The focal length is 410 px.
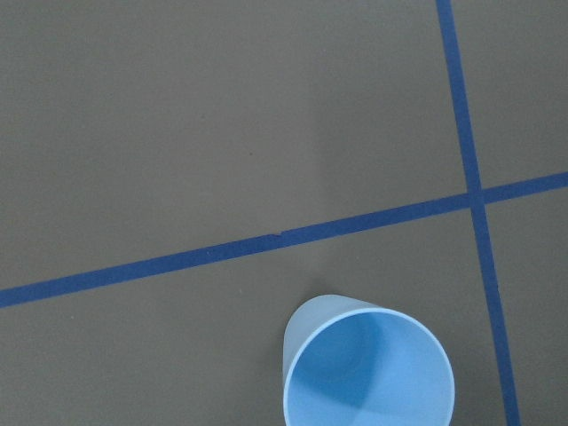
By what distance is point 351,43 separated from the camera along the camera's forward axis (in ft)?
0.845

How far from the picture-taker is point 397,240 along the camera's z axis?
26.6 cm

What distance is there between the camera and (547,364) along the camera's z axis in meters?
0.282

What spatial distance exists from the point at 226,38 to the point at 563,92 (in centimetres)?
22.6

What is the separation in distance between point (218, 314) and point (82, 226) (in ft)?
0.314

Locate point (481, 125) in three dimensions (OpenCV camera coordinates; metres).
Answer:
(0.130, -0.059, 0.270)

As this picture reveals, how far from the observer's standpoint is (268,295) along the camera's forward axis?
0.256 meters

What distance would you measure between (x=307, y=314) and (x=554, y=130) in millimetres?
210

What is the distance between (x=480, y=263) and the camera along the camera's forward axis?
27.3 cm

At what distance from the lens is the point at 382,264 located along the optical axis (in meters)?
0.265

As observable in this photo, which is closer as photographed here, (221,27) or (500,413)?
(221,27)

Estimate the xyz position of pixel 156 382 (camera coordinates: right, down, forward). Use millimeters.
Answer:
(-77, 102, 249)

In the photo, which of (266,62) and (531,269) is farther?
(531,269)

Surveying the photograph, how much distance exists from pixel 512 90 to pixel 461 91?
0.036 meters

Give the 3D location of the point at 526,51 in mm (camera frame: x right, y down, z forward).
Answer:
(161, -109, 273)

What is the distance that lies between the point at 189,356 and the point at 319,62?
198 millimetres

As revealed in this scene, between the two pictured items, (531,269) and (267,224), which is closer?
(267,224)

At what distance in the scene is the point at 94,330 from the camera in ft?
0.800

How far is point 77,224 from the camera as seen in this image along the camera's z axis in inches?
9.47

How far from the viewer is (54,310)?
241 mm

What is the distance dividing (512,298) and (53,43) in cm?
32.8
